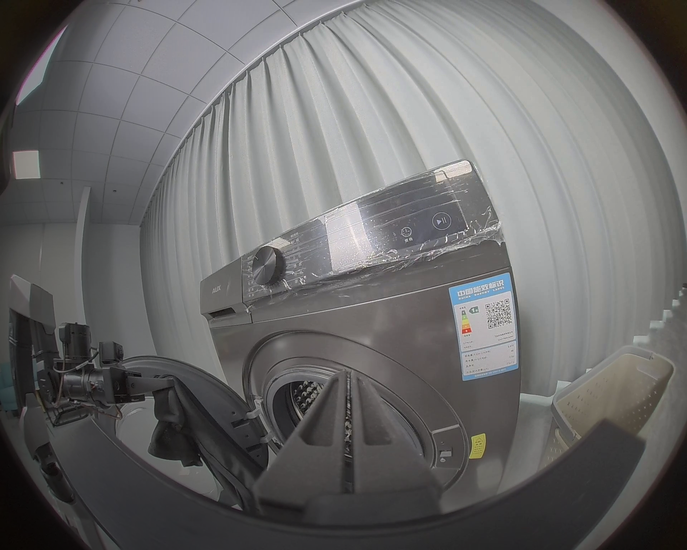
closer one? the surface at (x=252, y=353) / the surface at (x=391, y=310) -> the surface at (x=391, y=310)
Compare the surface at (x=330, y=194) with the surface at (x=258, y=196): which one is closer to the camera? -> the surface at (x=330, y=194)
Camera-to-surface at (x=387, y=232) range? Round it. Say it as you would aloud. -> nineteen centimetres
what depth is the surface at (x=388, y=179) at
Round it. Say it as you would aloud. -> seventy-three centimetres
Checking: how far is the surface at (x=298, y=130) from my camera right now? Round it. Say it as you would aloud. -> eighty-four centimetres
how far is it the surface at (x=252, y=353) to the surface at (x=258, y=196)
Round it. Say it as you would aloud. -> ninety-four centimetres
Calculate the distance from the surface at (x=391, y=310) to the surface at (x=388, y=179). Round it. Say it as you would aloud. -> seventy centimetres
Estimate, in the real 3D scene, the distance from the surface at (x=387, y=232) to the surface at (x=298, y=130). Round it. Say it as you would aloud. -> one hundred two centimetres
